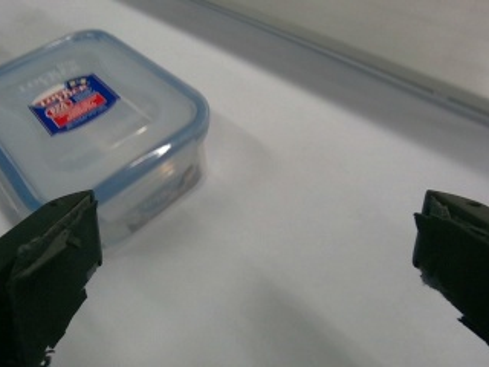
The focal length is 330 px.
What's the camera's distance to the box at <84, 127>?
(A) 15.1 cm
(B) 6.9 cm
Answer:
(A) 15.1 cm
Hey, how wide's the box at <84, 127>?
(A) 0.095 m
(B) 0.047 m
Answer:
(A) 0.095 m
